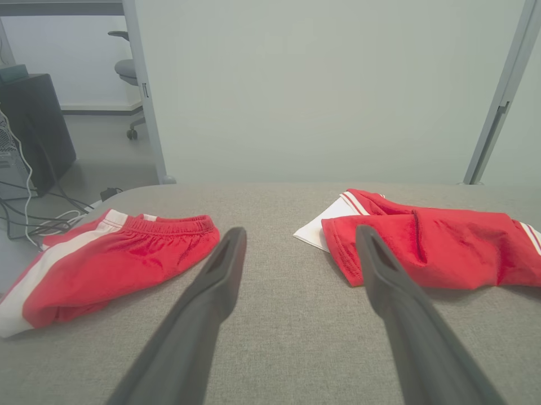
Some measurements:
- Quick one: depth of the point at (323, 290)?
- About 28.7 centimeters
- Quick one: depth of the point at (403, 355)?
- About 6.1 centimeters
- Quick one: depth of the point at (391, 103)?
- About 74.9 centimeters
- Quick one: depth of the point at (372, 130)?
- About 78.7 centimeters
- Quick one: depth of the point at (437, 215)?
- About 28.7 centimeters
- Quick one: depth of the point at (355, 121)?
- About 77.9 centimeters
